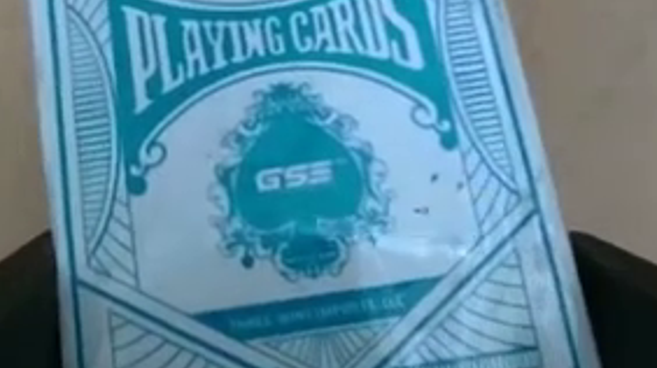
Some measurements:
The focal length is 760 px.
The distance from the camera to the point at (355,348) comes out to 9 cm.
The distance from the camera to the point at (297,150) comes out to 9 cm.
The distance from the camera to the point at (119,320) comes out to 9 cm.
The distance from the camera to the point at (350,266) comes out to 9 cm.
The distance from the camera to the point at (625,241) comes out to 13 cm.
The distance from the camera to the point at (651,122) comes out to 13 cm.
